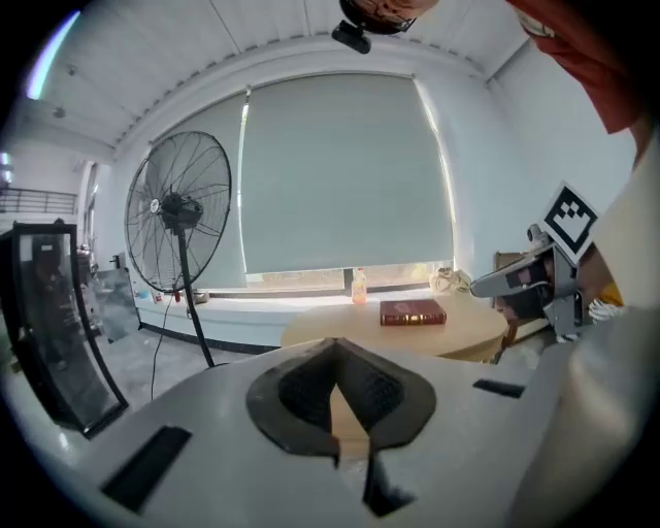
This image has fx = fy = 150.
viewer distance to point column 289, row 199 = 1104 mm
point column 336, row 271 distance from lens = 1232 mm
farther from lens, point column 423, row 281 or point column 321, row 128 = point column 423, row 281
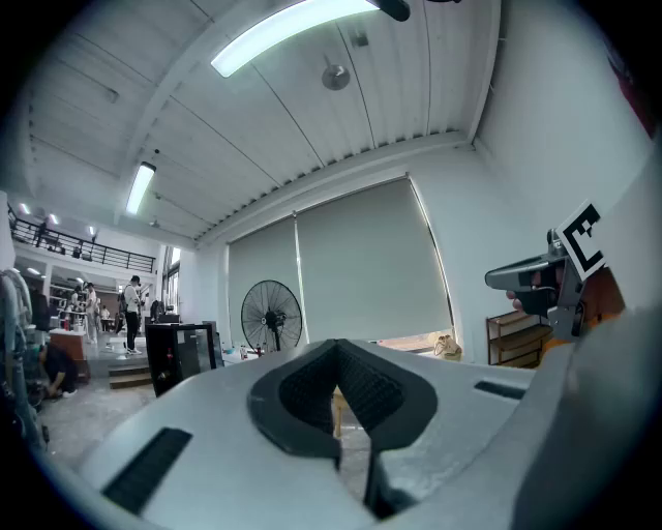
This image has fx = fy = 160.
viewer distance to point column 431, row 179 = 1491 mm
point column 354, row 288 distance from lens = 1804 mm
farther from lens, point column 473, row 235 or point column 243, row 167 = point column 243, row 167
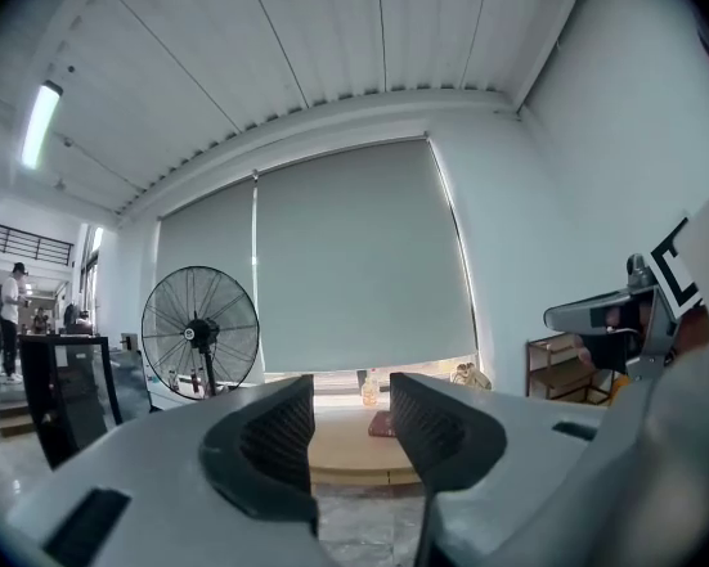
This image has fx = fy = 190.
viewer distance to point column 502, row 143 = 1185 mm
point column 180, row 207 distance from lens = 1848 mm
